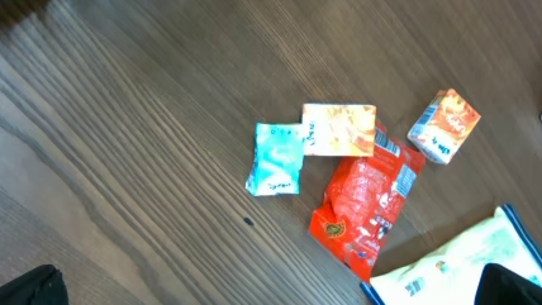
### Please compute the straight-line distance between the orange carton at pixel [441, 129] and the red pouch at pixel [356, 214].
Approximately 14.2 cm.

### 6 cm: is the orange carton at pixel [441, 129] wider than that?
Yes

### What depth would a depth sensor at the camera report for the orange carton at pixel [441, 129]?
I'd say 46.6 cm.

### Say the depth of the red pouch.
It's roughly 43.0 cm from the lens.

